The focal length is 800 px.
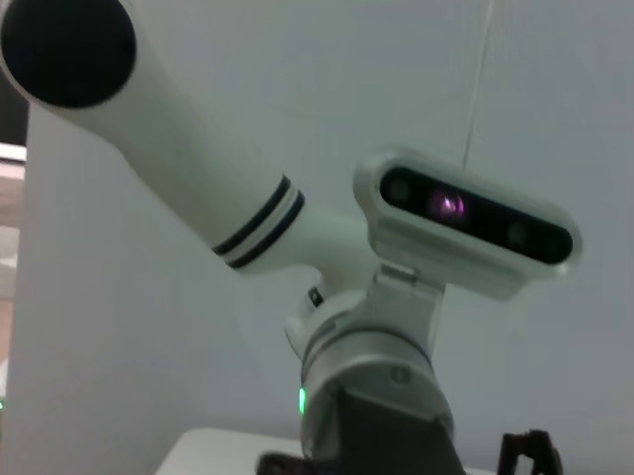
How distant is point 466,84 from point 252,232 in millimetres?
355

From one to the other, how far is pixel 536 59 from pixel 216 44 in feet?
0.892

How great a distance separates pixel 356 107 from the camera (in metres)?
0.697

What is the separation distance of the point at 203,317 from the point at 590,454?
391 millimetres

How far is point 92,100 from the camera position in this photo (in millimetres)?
344

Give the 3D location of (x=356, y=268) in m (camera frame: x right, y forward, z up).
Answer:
(0.020, 0.417, -0.016)

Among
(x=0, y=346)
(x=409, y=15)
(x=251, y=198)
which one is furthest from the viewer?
(x=0, y=346)

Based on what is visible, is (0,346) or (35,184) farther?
(0,346)

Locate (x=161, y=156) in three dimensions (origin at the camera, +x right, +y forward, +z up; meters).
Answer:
(-0.069, 0.368, 0.036)

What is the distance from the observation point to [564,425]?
29.77 inches

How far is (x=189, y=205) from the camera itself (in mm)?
385

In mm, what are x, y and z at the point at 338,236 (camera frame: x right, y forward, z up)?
(11, 414, 1)

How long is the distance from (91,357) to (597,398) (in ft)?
1.563

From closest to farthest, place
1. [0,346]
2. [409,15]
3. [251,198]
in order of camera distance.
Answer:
[251,198] → [409,15] → [0,346]

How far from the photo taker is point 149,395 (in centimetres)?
77.3

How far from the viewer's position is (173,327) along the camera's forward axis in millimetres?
758

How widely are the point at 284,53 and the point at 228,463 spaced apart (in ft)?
1.150

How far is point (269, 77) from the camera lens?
699 mm

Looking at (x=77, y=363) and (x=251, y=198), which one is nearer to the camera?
(x=251, y=198)

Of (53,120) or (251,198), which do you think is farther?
(53,120)

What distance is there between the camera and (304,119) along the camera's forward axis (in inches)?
27.77

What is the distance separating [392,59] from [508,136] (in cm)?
12.1

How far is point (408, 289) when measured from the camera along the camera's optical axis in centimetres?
38.1
